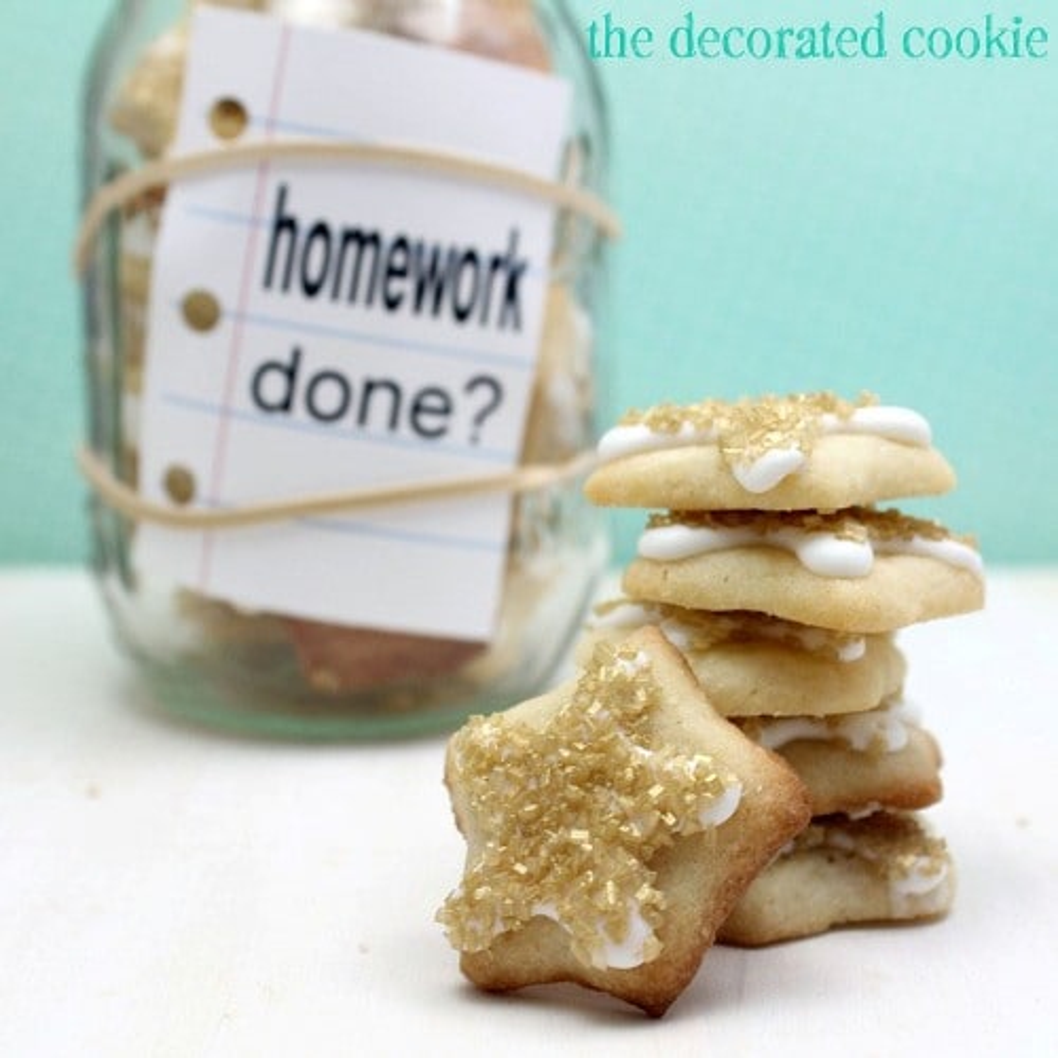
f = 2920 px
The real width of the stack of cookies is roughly 6.2 cm.
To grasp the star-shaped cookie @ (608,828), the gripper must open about 5.3 cm.
